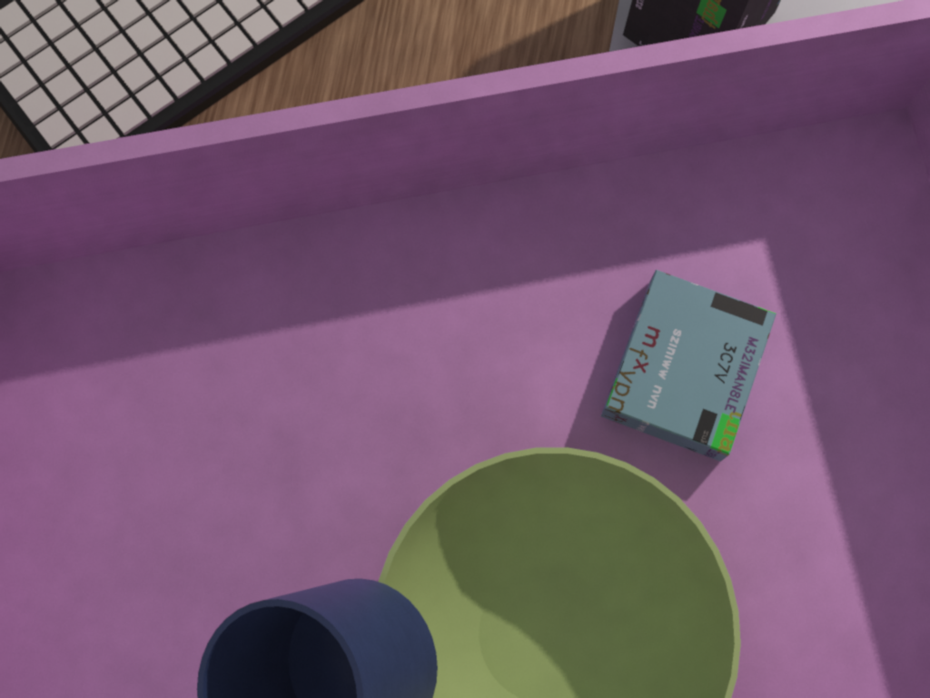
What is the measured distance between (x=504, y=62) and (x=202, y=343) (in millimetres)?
248

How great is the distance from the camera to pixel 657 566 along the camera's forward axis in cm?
65.9

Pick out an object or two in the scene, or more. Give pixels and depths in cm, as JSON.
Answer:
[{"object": "box", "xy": [689, 365], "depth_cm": 68.6}]

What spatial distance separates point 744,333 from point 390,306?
19.9cm

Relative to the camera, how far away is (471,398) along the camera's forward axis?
705 millimetres

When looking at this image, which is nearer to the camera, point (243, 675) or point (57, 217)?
point (243, 675)

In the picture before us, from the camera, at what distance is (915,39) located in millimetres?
661

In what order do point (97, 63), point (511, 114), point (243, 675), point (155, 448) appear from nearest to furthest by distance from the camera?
point (243, 675)
point (511, 114)
point (155, 448)
point (97, 63)

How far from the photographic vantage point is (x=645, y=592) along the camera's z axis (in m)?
0.666

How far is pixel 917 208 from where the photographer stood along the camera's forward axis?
2.417ft

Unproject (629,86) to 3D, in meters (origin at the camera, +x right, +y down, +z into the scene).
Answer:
(0.085, -0.135, 0.647)

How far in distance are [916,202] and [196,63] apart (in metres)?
0.433

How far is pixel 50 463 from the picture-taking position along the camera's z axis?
69.2 centimetres

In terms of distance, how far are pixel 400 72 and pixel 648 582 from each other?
1.101 ft

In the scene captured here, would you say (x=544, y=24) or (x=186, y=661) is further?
(x=544, y=24)

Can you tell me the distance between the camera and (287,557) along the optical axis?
2.234 feet

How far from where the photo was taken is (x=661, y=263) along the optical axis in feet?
2.383

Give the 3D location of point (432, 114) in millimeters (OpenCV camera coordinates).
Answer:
(-16, -118, 632)
